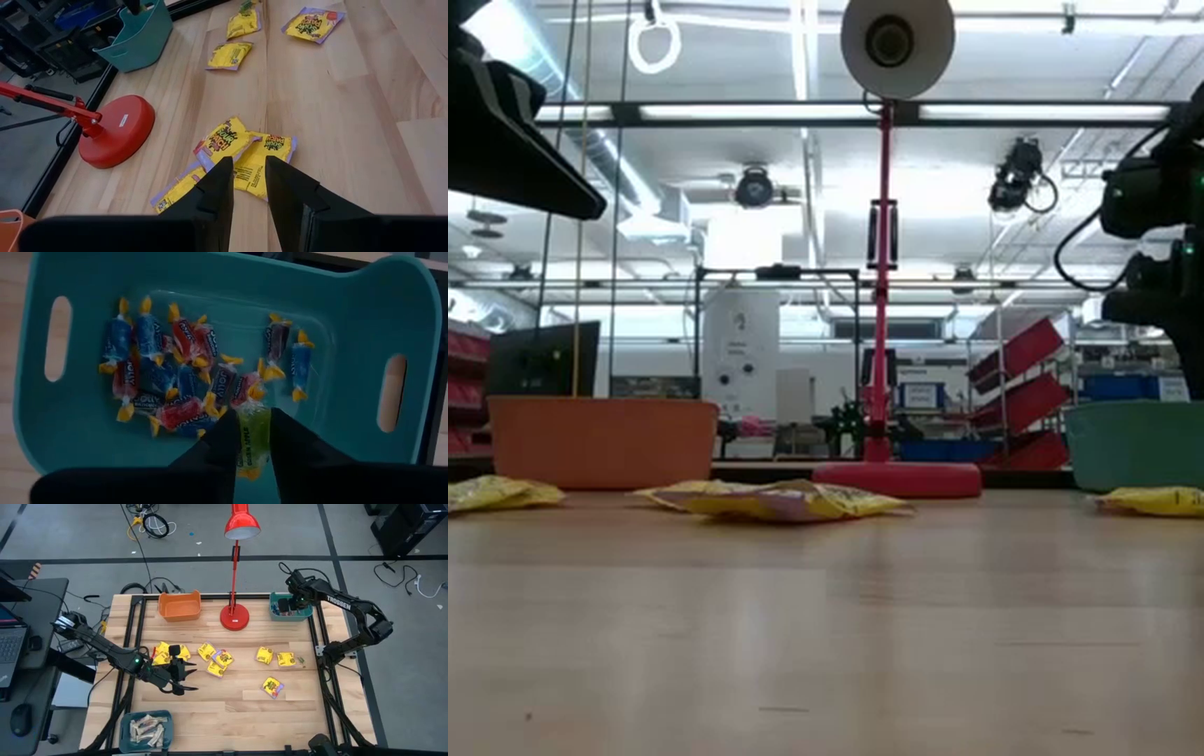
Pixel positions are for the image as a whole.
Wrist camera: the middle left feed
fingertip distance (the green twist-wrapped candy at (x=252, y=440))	1.6 cm
